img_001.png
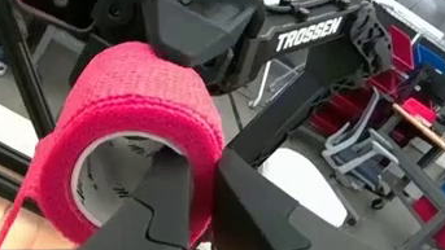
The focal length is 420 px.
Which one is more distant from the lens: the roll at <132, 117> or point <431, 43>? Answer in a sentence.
I'd go with point <431, 43>.
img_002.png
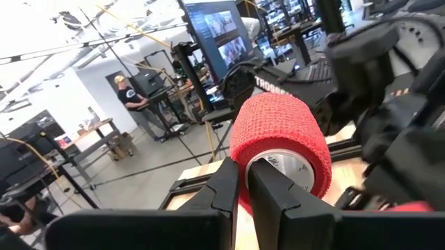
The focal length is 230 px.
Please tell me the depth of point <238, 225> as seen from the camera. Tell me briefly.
2.1 feet.
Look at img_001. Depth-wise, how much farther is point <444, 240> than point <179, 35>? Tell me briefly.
Close to 10.0 feet.
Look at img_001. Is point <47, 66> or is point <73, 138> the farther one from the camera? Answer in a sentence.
Point <47, 66> is farther.
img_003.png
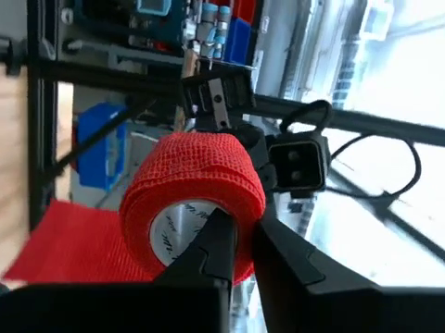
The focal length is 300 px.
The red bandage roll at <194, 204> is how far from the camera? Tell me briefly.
Roughly 0.3 feet.
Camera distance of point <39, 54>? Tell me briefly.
About 1.7 feet from the camera.
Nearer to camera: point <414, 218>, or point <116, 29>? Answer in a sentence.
The closer one is point <414, 218>.
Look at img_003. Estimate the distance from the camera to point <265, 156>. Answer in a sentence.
I'd say 0.8 feet.
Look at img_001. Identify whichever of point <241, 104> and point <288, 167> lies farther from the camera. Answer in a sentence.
Point <241, 104> is the farther one.
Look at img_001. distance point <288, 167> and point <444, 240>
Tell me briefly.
approx 5.8 feet
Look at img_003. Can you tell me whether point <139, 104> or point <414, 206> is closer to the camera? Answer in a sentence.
Point <139, 104> is closest.
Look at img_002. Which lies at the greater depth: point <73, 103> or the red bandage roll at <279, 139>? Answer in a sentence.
Point <73, 103> is further.
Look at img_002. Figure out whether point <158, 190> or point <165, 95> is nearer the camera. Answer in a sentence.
That's point <158, 190>.
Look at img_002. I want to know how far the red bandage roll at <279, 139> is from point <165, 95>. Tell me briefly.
About 14.3 feet, straight-line.
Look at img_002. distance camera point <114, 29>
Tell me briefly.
Somewhere near 15.4 feet.
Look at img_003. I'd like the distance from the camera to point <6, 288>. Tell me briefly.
1.6 feet.
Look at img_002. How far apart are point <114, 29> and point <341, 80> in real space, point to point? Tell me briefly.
17.9 feet
